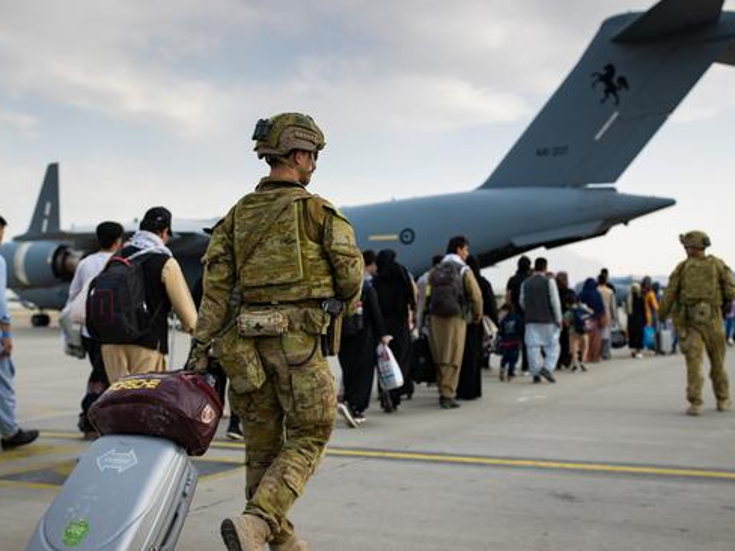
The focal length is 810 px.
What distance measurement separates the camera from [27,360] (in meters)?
14.3

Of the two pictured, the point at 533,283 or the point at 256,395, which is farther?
the point at 533,283

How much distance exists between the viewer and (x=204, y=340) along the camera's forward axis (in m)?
3.05

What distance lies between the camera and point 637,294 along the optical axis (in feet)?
52.9

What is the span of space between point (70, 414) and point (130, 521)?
6120mm

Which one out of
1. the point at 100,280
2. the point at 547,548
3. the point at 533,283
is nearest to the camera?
the point at 547,548

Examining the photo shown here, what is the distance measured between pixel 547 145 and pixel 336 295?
13858mm

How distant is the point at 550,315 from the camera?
35.3ft

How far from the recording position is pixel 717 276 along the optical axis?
784 centimetres

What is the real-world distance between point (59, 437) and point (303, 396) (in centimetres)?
448

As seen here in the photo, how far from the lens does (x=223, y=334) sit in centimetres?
306

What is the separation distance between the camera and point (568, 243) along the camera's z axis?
52.4 feet

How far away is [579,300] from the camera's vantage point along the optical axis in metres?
13.6

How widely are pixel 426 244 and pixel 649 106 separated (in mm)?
5094

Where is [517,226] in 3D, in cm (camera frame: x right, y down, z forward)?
(297, -97, 1606)

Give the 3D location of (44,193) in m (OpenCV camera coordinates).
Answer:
(-12.01, -3.05, 29.74)

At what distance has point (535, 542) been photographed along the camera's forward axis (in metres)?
3.62

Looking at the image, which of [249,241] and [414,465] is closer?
[249,241]

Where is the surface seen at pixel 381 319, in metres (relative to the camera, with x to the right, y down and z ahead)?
(0.13, 0.41, 7.40)

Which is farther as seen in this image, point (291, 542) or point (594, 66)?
point (594, 66)

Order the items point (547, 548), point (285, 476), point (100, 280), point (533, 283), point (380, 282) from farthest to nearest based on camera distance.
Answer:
point (533, 283)
point (380, 282)
point (100, 280)
point (547, 548)
point (285, 476)

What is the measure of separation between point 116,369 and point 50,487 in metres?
0.79

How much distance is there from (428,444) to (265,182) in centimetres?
357
